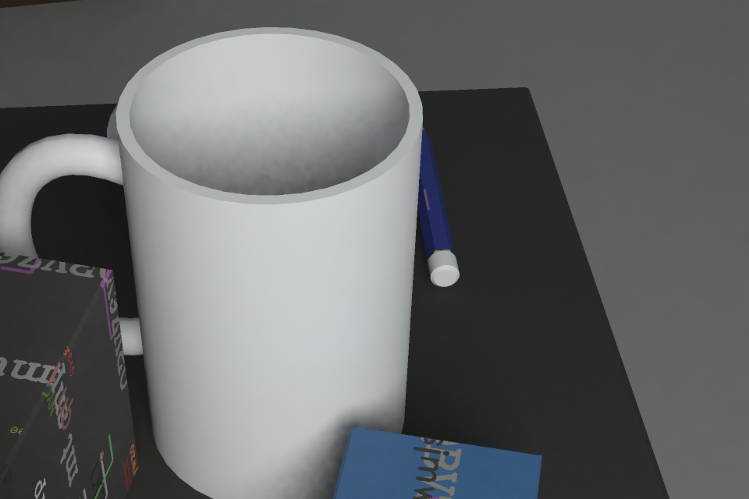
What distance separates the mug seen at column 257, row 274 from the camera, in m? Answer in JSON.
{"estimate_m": 0.30}
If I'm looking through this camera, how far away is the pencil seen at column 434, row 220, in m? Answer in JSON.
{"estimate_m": 0.43}
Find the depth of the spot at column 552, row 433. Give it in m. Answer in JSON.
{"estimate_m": 0.37}
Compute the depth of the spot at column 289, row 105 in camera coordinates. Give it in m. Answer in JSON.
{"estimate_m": 0.35}
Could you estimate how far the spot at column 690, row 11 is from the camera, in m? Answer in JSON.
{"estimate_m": 2.19}
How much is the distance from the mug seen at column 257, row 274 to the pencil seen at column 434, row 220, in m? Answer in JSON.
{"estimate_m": 0.14}
